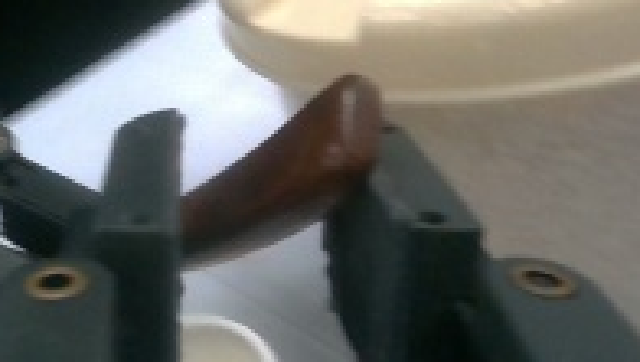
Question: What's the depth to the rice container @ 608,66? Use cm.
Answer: The depth is 17.0 cm.

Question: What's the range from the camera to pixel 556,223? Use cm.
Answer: I'd estimate 21.1 cm.

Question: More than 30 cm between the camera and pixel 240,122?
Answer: yes

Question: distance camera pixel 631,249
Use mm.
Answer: Roughly 216 mm from the viewpoint.

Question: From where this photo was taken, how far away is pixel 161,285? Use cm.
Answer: Pixel 161,285 sits about 7.2 cm away.

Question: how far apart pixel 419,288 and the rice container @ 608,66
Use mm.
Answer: About 114 mm apart.

